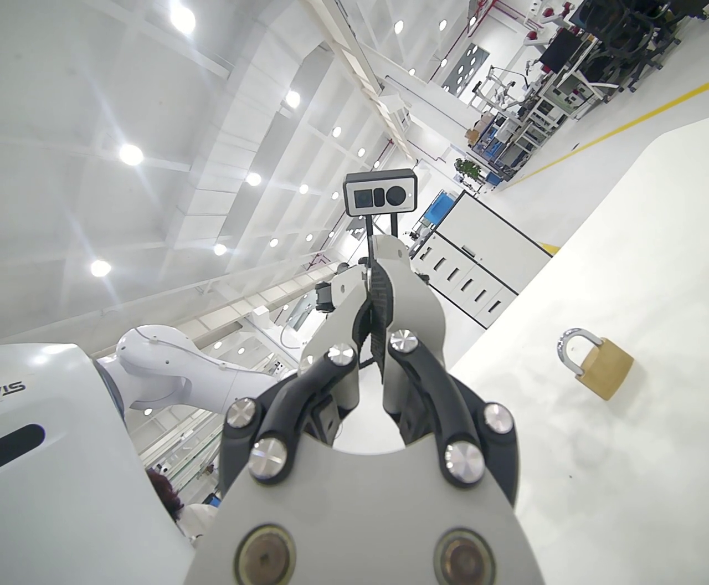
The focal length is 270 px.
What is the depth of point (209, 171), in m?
3.110
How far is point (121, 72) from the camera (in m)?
1.941
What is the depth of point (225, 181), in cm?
340.6
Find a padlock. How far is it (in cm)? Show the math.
Location: (602, 364)
Edge pixels: (577, 379), (607, 338)
Apparent size = sqrt((607 - 577)^2 + (379 - 338)^2) = 51 px
Physical size: about 4.4 cm
Distance from the camera = focal length * physical size / apparent size = 270 * 4.4 / 51 = 23.3 cm
